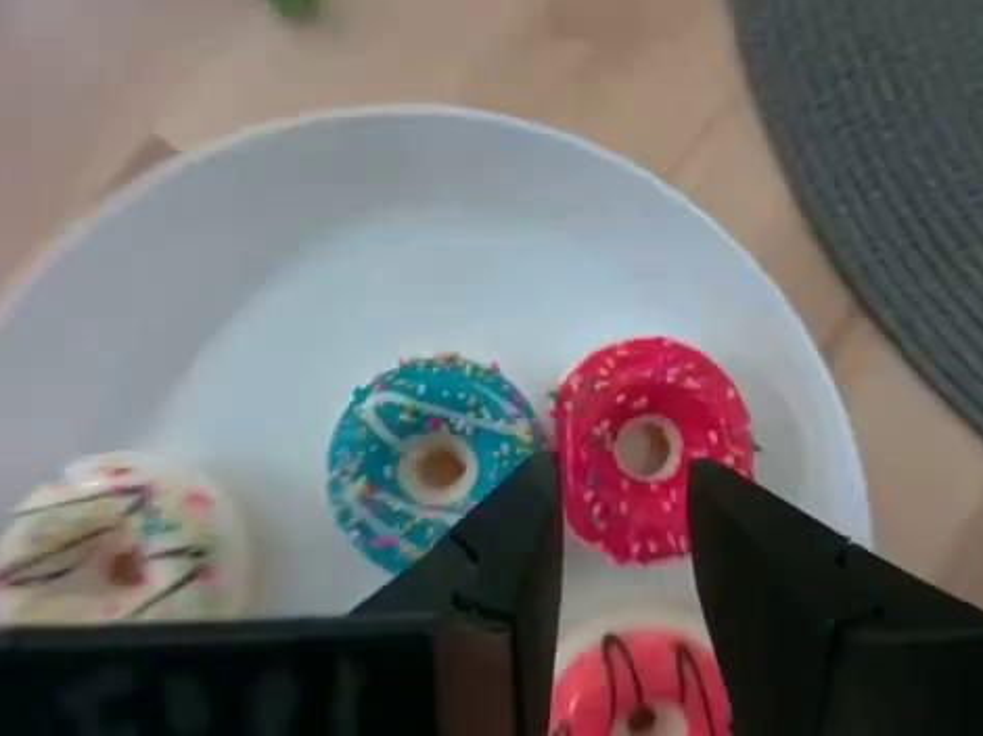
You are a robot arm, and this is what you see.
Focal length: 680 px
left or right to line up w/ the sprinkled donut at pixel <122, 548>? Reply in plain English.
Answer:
With the gripper as reference, the sprinkled donut at pixel <122, 548> sits to the left.
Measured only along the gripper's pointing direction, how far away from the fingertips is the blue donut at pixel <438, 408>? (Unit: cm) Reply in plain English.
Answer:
The approach depth from the fingertips to the blue donut at pixel <438, 408> is about 4 cm.
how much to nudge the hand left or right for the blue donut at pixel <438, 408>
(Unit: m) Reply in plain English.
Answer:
The lateral offset of the blue donut at pixel <438, 408> from the gripper fingertips is 0.04 m left.
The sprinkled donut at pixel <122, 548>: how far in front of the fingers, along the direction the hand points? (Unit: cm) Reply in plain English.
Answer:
The along-axis distance from the fingertips to the sprinkled donut at pixel <122, 548> works out to 2 cm.
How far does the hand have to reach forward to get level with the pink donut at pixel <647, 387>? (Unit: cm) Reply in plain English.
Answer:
Ignoring sideways offset, the pink donut at pixel <647, 387> is ahead of the fingertips along the tool axis by 5 cm.
